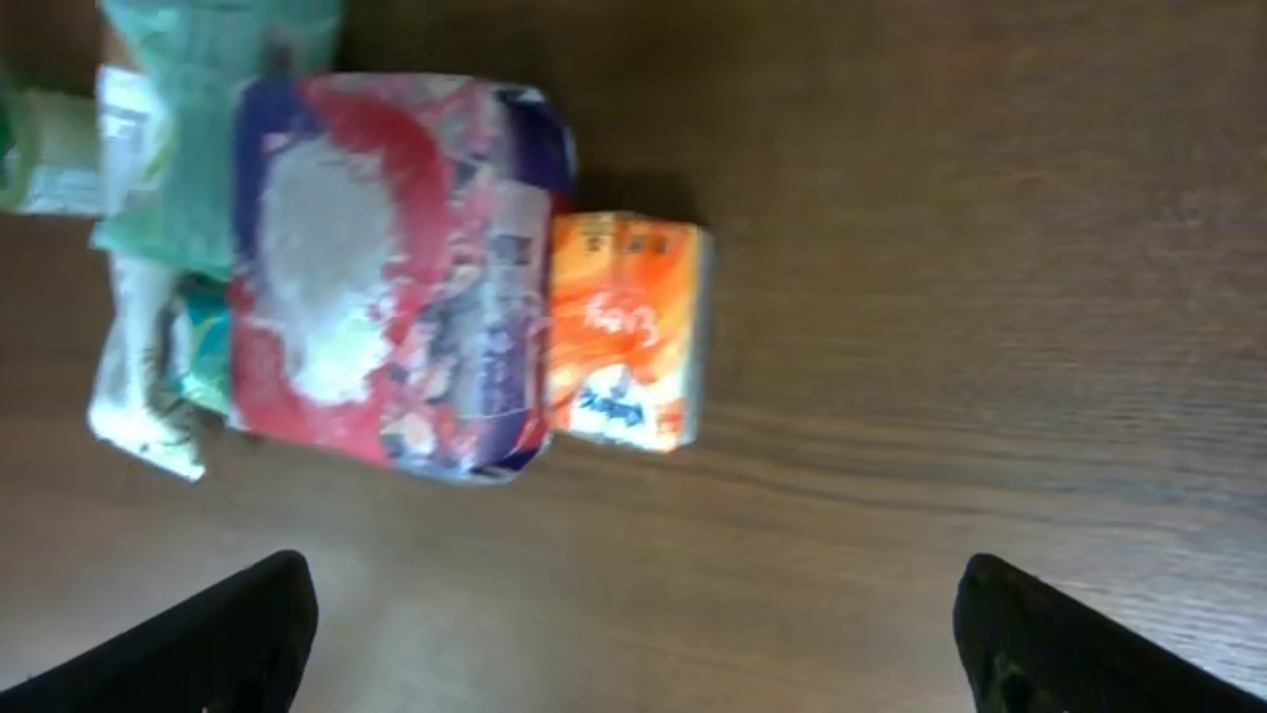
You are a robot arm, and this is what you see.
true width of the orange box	0.053 meters
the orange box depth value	0.214 meters
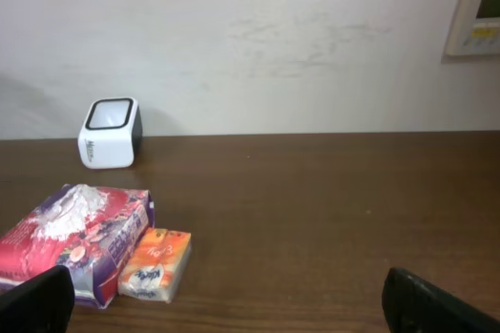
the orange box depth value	0.286 meters
